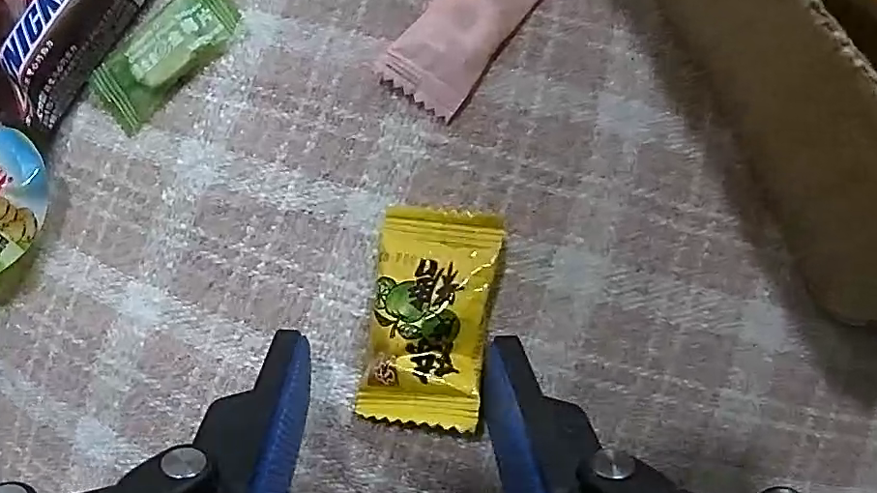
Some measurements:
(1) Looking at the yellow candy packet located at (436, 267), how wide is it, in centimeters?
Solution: 2.4 cm
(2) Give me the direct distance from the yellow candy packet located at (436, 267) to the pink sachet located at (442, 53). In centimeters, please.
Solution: 5.0 cm
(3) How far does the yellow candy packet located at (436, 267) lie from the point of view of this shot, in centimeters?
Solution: 12.2 cm
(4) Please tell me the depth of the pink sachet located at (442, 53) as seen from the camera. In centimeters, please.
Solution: 13.5 cm
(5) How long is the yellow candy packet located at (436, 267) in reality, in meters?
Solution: 0.045 m
